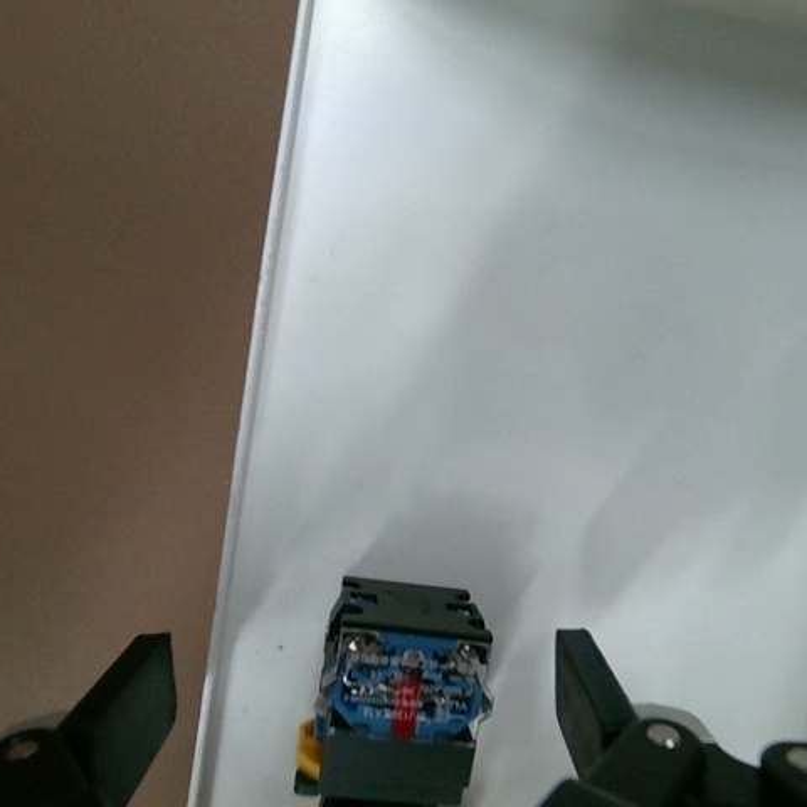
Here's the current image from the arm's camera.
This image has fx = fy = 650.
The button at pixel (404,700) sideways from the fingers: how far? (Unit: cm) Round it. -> Probably 1 cm right.
